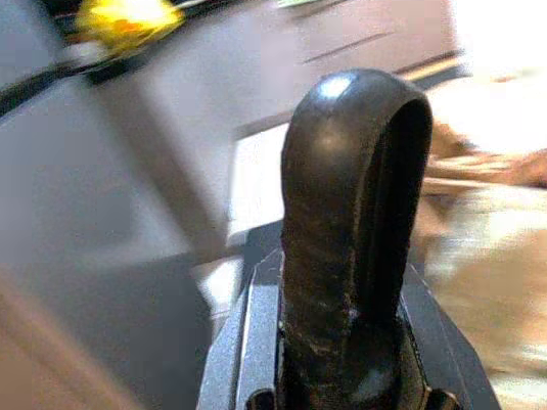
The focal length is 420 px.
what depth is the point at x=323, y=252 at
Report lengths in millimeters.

Approximately 60mm

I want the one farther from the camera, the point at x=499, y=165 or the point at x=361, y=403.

The point at x=499, y=165

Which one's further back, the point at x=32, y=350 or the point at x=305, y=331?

The point at x=32, y=350

